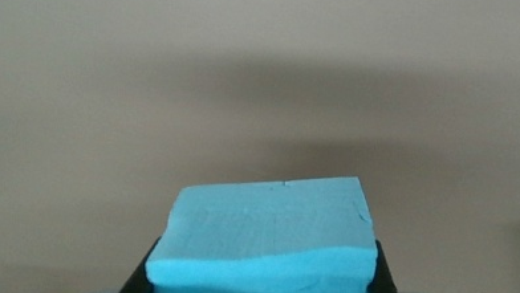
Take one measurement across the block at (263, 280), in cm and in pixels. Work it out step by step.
Actual size ≈ 5.6 cm
Edges: (150, 280), (370, 280)
Size in the image = 370 − 150 = 220 px
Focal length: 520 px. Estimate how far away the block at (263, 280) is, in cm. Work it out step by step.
Distance = focal length × actual size / size in the image = 520 × 5.6 / 220 = 13.2 cm
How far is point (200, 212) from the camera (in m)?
0.16
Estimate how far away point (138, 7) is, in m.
0.35
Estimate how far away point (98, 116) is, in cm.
36.0
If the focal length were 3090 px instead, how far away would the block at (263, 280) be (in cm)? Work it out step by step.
Distance = focal length × actual size / size in the image = 3090 × 5.6 / 220 = 78.7 cm
